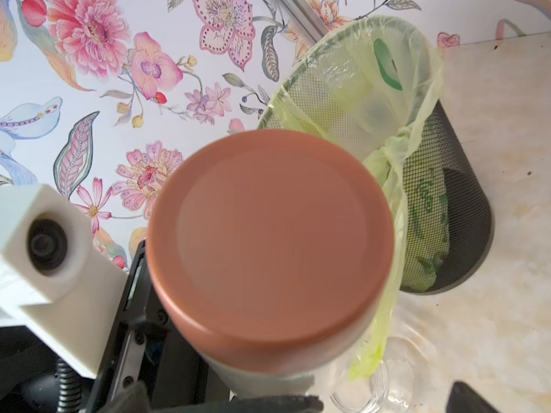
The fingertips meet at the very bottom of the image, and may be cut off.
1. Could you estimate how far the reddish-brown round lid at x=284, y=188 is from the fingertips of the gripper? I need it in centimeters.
6.5
